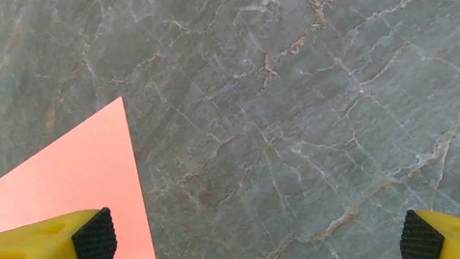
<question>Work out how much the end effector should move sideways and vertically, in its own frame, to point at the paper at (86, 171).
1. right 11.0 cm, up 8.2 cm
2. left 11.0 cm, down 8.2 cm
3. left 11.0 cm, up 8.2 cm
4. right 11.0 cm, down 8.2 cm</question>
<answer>2</answer>
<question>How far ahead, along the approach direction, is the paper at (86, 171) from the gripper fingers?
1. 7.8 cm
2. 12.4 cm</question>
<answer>2</answer>
